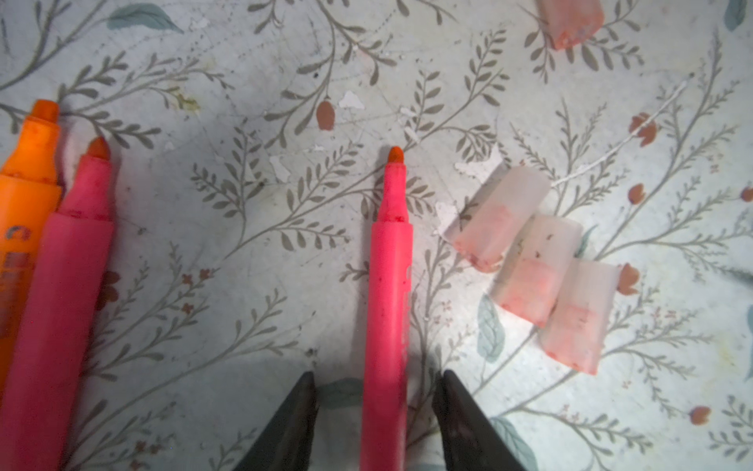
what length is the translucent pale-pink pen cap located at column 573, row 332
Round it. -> 4 centimeters
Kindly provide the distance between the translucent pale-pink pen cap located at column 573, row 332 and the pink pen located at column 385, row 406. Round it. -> 7 centimeters
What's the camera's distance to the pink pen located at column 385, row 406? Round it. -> 8 centimeters
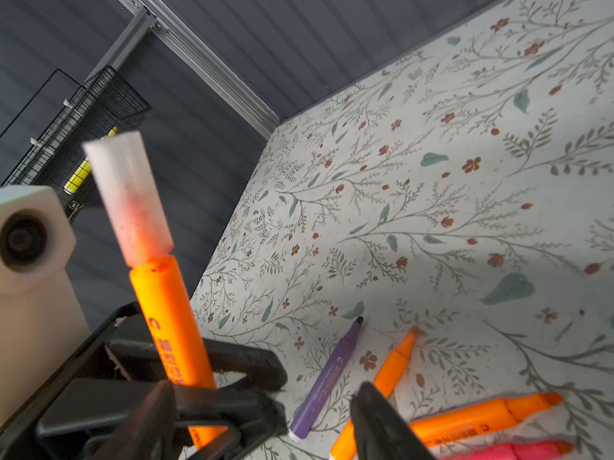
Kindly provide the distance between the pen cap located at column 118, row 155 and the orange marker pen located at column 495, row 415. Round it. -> 24 centimeters
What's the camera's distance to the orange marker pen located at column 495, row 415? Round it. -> 18 centimeters
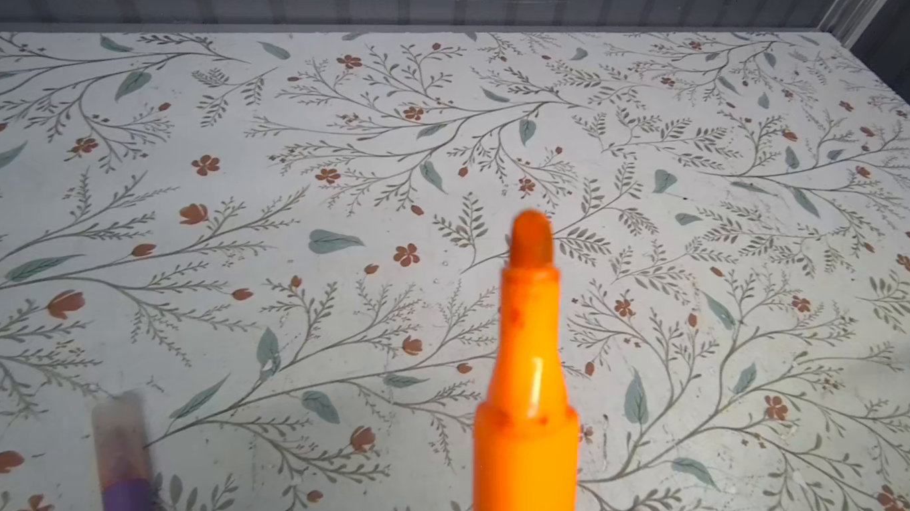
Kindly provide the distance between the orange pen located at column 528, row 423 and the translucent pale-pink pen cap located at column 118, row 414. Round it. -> 23 centimeters
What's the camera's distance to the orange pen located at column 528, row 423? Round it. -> 6 centimeters
